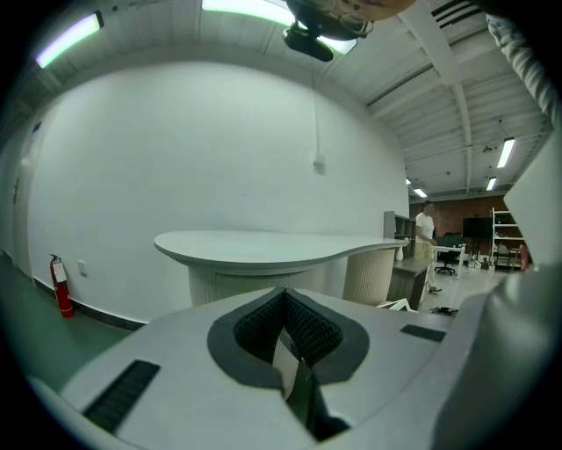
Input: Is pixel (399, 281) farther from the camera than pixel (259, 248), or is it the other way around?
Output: Pixel (399, 281)
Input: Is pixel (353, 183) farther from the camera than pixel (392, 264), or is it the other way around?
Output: Pixel (353, 183)
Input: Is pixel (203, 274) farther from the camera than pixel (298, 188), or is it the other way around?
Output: Pixel (298, 188)
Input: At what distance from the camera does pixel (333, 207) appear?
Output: 39.9 in
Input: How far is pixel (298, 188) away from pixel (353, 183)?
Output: 23.8 in
